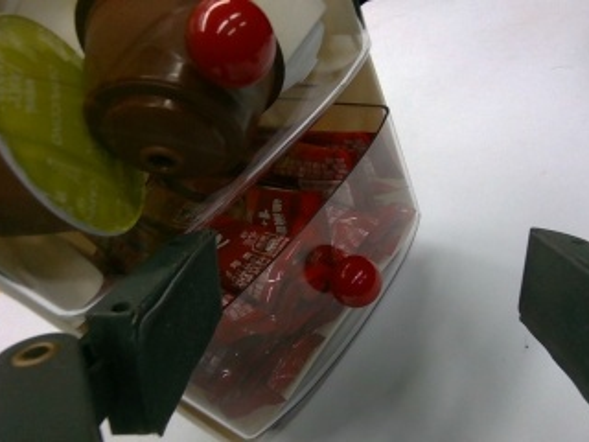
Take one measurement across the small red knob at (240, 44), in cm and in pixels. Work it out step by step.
Actual size ≈ 1.7 cm
Edges: (186, 44), (275, 44)
Apparent size = 275 - 186 = 89 px
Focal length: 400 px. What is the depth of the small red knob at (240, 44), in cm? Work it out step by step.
Depth = focal length * actual size / apparent size = 400 * 1.7 / 89 = 7.6 cm
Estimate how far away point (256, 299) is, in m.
0.13
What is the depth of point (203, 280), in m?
0.08
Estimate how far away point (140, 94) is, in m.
0.09
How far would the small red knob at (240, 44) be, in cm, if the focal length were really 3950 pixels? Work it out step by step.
Depth = focal length * actual size / apparent size = 3950 * 1.7 / 89 = 75.4 cm
